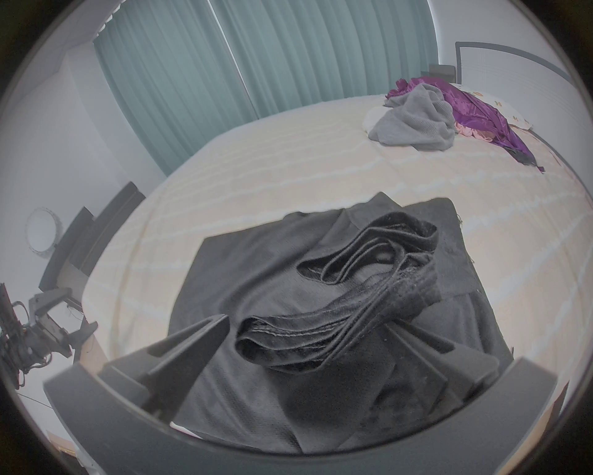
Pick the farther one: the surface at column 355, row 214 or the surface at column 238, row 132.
The surface at column 238, row 132
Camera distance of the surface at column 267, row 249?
6.4 inches
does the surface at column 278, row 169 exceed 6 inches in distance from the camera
Yes
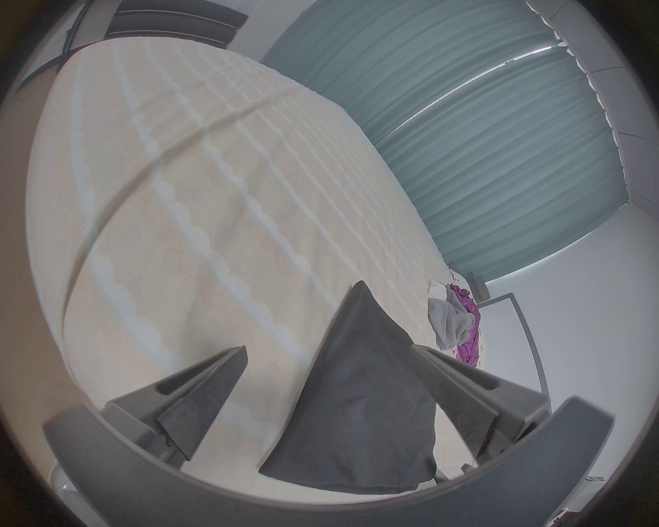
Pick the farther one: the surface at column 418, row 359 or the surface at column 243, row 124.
The surface at column 243, row 124
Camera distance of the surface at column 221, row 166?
6.6 inches
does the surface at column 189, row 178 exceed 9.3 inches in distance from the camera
No
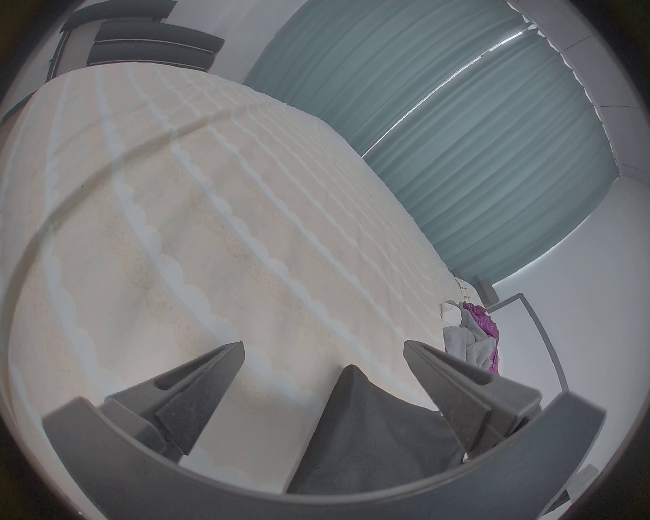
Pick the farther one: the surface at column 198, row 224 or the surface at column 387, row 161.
The surface at column 387, row 161
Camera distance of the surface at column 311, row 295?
6.9 inches
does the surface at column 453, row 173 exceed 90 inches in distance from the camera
No
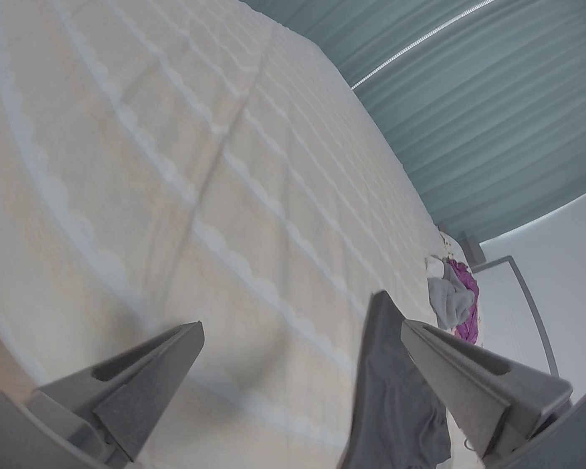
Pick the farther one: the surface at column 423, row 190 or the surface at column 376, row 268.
The surface at column 423, row 190
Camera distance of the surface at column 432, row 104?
45.1 inches
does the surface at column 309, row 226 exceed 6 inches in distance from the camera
Yes
